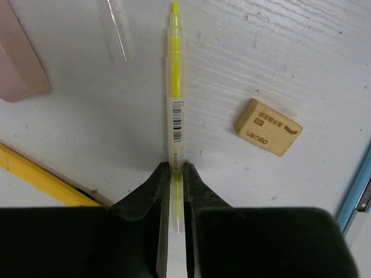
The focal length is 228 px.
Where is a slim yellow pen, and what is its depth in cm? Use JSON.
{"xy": [175, 98], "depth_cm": 12.5}
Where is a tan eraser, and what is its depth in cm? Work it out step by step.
Pixel: (268, 126)
Endpoints: (240, 113), (292, 143)
Apparent size = sqrt((292 - 240)^2 + (143 - 113)^2) = 60 px
Physical size ≈ 3.5 cm
Distance from the camera = focal length * physical size / apparent size = 228 * 3.5 / 60 = 13.3 cm
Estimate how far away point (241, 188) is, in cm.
16.1
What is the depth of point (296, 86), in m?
0.130
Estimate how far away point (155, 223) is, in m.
0.070
